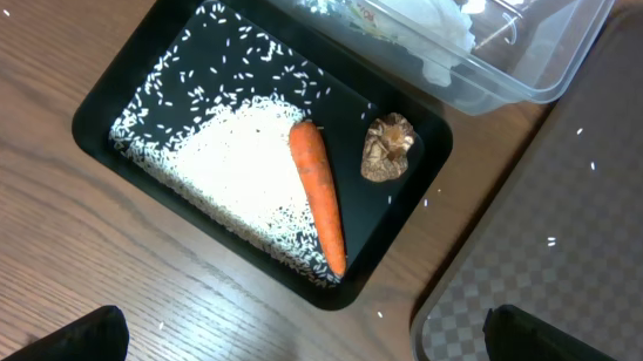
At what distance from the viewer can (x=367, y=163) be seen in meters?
0.330

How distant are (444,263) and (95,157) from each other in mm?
326

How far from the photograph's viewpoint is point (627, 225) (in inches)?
14.21

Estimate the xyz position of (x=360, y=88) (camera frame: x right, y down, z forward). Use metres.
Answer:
(0.035, -0.084, 0.351)

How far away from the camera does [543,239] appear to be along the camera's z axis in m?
0.355

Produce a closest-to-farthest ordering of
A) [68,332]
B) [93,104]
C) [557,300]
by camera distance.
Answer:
[68,332] → [93,104] → [557,300]

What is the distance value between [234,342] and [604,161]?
0.383 meters

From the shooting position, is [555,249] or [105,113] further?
[555,249]

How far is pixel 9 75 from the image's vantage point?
342 millimetres

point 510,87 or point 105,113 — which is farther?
point 105,113

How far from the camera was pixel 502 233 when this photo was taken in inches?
13.92

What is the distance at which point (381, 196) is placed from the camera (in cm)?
34.9

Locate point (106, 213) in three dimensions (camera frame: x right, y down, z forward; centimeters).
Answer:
(-19.6, 3.0, 33.8)

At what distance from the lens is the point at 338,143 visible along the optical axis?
0.352 meters

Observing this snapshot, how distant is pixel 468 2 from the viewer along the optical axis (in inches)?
14.56

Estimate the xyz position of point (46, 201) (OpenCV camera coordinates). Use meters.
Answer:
(-0.251, 0.019, 0.336)

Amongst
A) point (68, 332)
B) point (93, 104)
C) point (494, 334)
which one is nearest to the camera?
point (68, 332)

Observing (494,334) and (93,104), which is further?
(93,104)

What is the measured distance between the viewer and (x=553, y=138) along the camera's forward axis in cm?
36.3

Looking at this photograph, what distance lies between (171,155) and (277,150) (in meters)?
0.096

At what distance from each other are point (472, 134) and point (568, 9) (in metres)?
0.120

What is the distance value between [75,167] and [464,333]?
386 millimetres

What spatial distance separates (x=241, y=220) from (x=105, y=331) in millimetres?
259
